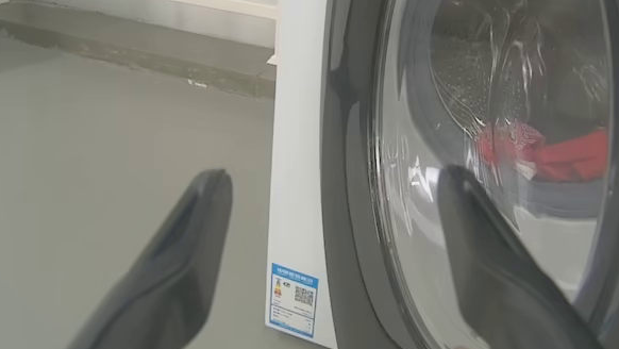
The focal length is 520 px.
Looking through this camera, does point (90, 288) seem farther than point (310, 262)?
Yes

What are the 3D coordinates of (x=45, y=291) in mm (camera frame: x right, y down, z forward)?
(-415, 184, 838)

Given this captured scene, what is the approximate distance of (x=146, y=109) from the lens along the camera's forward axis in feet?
4.576

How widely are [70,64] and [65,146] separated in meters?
0.512

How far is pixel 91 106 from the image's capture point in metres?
1.402

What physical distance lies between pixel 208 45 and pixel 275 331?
949 millimetres

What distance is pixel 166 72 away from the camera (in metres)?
1.476

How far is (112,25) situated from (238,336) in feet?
3.758

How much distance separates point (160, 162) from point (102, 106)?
332 mm

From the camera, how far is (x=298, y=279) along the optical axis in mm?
697

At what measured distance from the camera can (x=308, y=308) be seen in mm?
713

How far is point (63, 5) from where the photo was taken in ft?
5.409

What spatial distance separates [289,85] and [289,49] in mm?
40

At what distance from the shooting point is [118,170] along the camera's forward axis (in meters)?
1.161

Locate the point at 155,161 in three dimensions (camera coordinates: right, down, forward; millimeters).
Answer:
(-351, -30, 1202)

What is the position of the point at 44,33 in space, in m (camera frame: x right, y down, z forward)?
(-0.801, -0.425, 1.554)

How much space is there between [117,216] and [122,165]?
0.648 ft

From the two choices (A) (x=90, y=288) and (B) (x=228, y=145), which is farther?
(B) (x=228, y=145)

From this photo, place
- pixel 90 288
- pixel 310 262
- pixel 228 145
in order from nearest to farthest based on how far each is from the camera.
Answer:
pixel 310 262
pixel 90 288
pixel 228 145

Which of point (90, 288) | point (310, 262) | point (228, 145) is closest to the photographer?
point (310, 262)

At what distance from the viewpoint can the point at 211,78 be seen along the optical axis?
1439 mm

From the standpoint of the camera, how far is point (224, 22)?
1501mm
